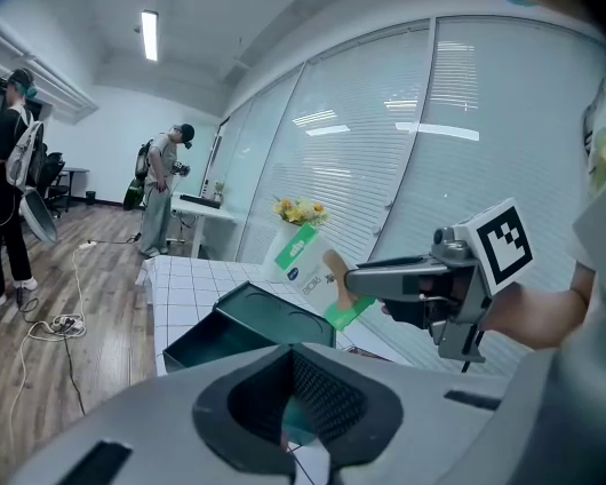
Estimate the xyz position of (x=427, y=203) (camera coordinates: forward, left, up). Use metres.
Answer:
(0.531, -0.424, 0.142)

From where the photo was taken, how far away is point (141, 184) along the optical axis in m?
1.515

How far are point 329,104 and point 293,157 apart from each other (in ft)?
1.327

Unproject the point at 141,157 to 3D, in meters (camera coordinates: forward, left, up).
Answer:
(1.396, 1.777, 1.020)

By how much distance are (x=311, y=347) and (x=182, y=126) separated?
7.557ft

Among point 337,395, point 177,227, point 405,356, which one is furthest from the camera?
point 177,227

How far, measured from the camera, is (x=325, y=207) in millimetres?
846

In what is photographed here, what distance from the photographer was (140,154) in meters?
1.399

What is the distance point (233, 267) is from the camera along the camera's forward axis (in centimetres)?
63.5

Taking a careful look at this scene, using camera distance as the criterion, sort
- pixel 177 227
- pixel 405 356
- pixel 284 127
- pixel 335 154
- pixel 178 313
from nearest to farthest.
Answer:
pixel 178 313 < pixel 405 356 < pixel 335 154 < pixel 284 127 < pixel 177 227

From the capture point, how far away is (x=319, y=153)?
3.055 ft

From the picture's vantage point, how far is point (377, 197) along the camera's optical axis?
2.154 feet

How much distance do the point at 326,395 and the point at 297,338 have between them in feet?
0.873

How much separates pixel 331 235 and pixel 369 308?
361mm

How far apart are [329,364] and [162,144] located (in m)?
2.222

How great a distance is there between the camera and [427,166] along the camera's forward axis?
53.7cm

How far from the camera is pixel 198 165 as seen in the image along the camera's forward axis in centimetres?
345.5

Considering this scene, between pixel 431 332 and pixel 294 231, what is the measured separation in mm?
521

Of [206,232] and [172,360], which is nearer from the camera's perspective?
[172,360]

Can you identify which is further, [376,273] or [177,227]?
[177,227]

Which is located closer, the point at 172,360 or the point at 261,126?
the point at 172,360

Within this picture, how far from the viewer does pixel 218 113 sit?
331.8cm

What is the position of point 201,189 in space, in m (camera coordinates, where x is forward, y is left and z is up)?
(3.616, 2.334, 1.295)
